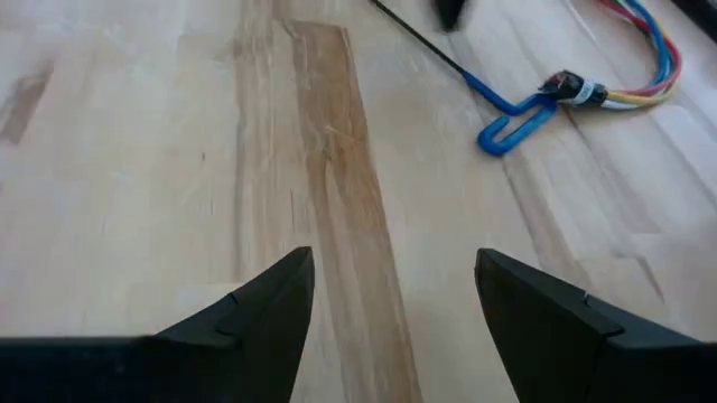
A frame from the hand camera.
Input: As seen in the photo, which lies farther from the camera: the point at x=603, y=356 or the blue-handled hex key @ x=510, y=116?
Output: the blue-handled hex key @ x=510, y=116
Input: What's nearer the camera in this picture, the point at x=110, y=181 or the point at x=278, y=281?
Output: the point at x=278, y=281
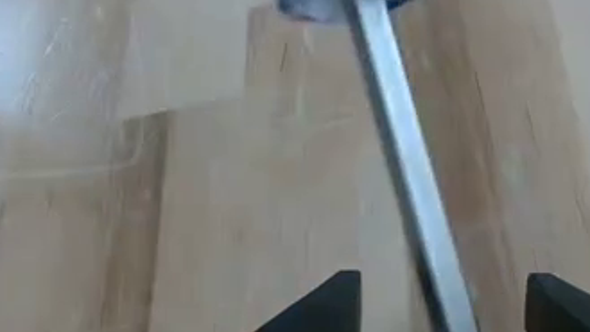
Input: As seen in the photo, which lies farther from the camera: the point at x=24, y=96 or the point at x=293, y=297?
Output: the point at x=24, y=96
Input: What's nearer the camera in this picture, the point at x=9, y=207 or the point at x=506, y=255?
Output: the point at x=506, y=255
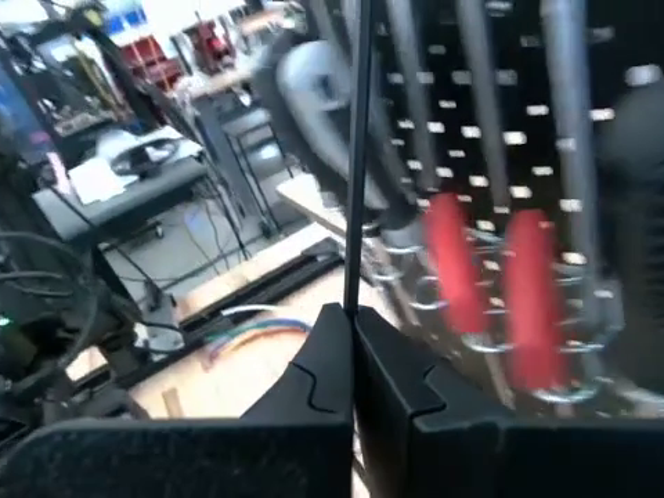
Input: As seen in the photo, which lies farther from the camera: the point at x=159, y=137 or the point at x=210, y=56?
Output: the point at x=210, y=56
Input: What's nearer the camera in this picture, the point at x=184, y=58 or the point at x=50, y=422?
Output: the point at x=50, y=422
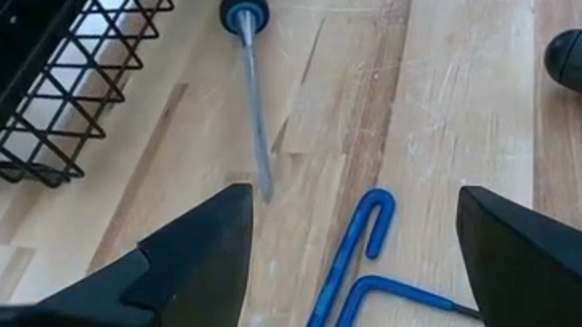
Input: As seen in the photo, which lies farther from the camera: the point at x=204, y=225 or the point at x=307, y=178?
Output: the point at x=307, y=178
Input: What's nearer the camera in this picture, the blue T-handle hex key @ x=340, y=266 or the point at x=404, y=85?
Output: the blue T-handle hex key @ x=340, y=266
